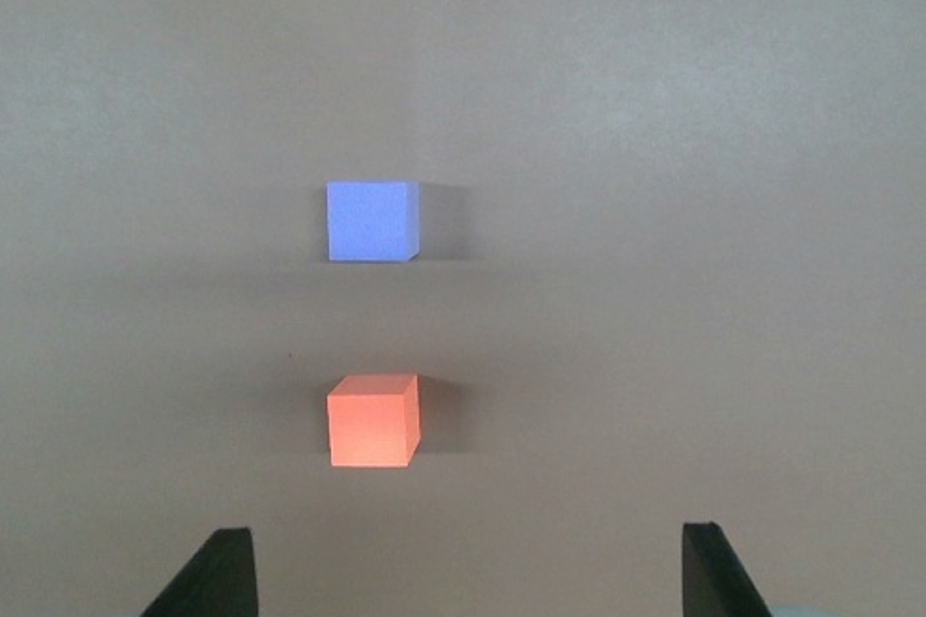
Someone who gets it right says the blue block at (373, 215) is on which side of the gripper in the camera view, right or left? left
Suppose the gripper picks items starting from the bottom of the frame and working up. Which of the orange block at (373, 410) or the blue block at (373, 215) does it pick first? the orange block
